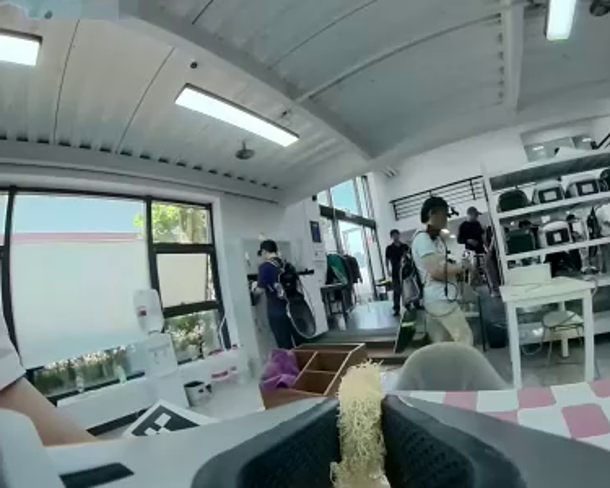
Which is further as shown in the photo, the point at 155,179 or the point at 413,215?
the point at 413,215

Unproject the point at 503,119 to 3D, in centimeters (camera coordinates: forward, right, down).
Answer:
(224.0, 227.7, -161.9)

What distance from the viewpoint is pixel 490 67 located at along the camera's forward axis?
1.767 m

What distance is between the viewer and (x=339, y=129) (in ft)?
8.907

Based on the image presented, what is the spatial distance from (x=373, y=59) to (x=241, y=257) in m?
2.668

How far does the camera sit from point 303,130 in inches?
116.81

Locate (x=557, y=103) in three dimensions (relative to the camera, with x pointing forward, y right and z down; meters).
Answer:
(1.790, 2.808, -1.839)

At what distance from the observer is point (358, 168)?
11.483ft

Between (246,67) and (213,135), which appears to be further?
(213,135)

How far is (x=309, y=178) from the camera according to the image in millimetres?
4098

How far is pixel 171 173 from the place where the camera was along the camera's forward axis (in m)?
3.177

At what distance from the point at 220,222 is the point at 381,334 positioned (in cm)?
286.4

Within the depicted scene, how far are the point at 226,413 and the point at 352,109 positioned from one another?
3.480 m

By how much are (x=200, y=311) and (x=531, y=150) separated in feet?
30.457

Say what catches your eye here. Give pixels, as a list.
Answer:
- yellow scrubber (360, 435)

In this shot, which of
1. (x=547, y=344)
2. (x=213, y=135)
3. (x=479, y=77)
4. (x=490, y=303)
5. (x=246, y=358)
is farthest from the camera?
(x=246, y=358)

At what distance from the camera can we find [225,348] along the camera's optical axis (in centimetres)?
345.8

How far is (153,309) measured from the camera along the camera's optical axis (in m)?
2.490
